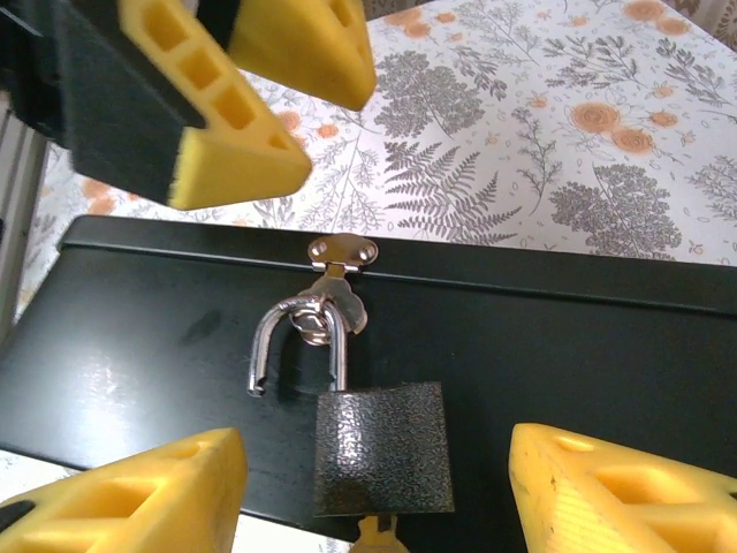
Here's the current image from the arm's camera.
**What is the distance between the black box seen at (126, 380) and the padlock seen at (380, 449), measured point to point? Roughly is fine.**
86mm

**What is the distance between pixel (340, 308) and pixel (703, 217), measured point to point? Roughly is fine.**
331mm

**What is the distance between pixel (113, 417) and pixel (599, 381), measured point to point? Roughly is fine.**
135mm

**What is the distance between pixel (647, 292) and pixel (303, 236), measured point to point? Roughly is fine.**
104mm

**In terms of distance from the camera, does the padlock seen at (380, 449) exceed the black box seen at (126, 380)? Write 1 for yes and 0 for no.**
0

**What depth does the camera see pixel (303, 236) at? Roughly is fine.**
149mm

